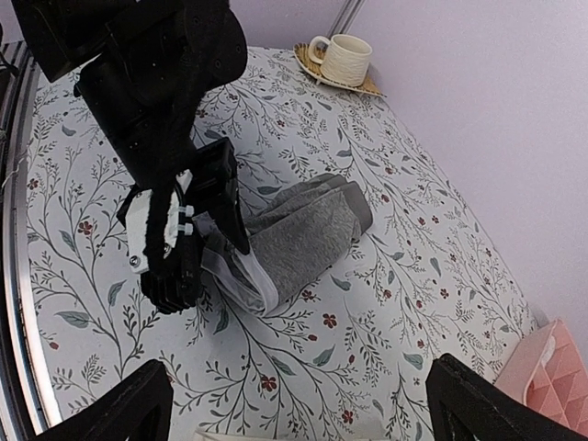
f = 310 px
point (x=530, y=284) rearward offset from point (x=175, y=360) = 9.7 inches.
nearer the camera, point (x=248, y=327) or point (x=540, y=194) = Point (x=248, y=327).
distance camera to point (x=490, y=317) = 16.6 inches.
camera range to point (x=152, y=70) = 5.8 inches.
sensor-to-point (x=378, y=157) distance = 21.1 inches.
